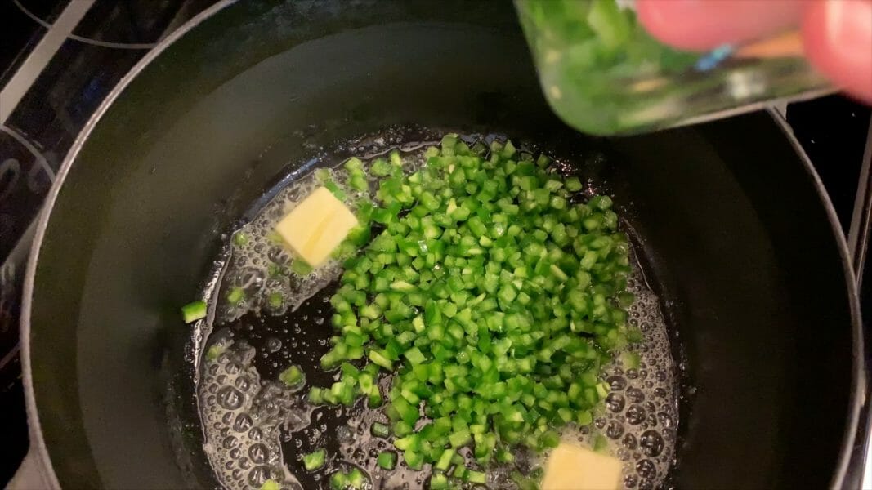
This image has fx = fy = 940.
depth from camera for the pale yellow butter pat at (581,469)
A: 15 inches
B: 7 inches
A
